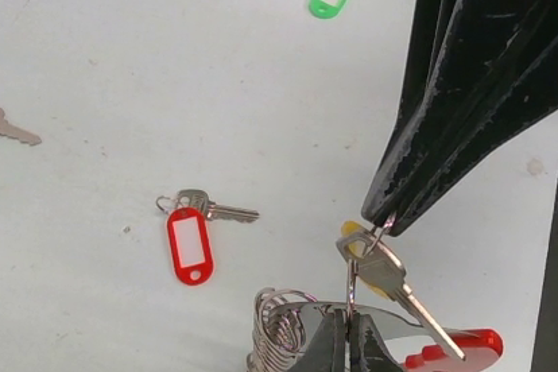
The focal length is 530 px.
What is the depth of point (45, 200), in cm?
32.2
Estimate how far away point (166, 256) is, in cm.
31.0
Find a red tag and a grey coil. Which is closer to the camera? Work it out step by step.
Red tag: pixel (185, 225), depth ≈ 31.2 cm
Grey coil: pixel (278, 333), depth ≈ 17.1 cm
Comparison: 17.1 < 31.2
Answer: grey coil
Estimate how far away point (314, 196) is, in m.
0.328
